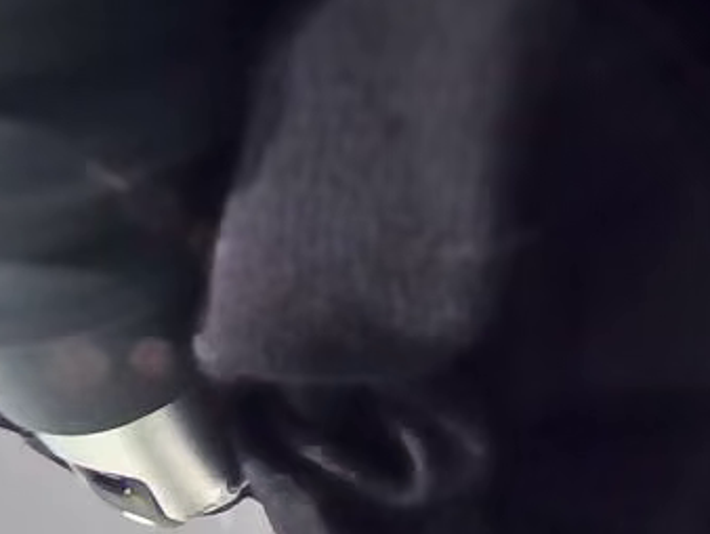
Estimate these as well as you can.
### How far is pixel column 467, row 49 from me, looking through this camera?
Pixel column 467, row 49 sits 6.1 centimetres from the camera.

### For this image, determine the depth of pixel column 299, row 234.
From the lens, pixel column 299, row 234 is about 6.5 centimetres away.

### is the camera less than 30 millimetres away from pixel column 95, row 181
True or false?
False

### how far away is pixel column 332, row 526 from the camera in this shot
Pixel column 332, row 526 is at a depth of 7.5 centimetres.

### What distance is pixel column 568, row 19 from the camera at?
The z-distance from the camera to pixel column 568, row 19 is 8.6 centimetres.

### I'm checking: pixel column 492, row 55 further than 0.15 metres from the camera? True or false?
False

